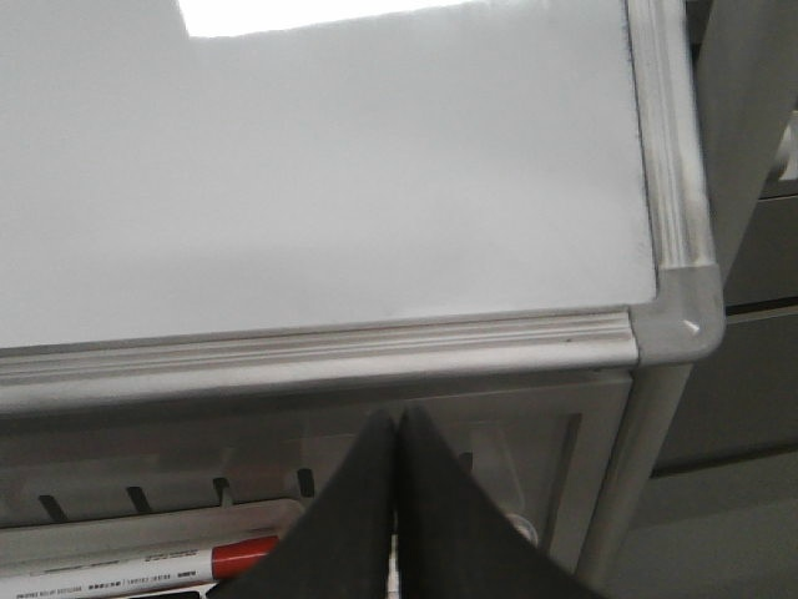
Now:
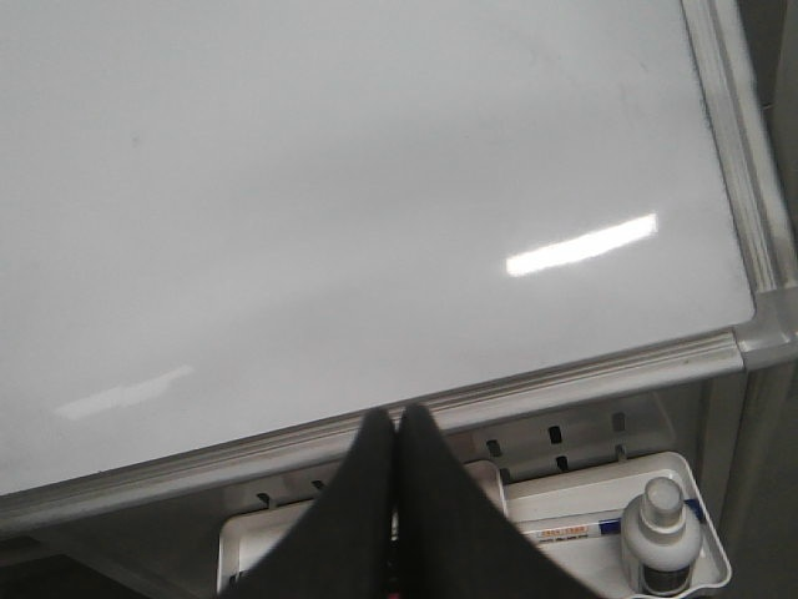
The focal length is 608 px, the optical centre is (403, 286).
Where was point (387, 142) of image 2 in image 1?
out of view
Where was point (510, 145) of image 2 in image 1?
[395, 26]
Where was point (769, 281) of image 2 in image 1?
[677, 255]
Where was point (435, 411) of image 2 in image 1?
[222, 362]
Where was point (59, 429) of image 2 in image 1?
out of view
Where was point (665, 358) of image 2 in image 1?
[543, 333]
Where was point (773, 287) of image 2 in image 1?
[681, 263]
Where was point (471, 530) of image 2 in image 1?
on the gripper
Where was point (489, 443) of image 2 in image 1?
[300, 474]
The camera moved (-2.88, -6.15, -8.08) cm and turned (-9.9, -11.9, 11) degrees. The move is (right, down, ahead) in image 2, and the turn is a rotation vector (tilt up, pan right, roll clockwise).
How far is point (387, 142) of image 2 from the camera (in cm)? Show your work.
In image 1: out of view, so can't triangulate
Depth by eye: about 27.6 cm
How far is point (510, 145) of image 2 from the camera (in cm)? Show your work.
In image 1: (395, 26)
Lens distortion: small
Without the rotation = (395, 26) rotated by (9.9, 11.9, -11) degrees = (461, -119)
Parallax in y = -119 - 145 = -264 px
Pixels from centre = -119 - 286 = -405 px
Depth = (focal length * move down - pixels from centre * move ahead) / parallax = (608 * (-6.15) - (-405) * (-8.08)) / (-264) = (-3739.2 - 3272.4) / (-264) = -7011.6 / (-264) = 26.6 cm
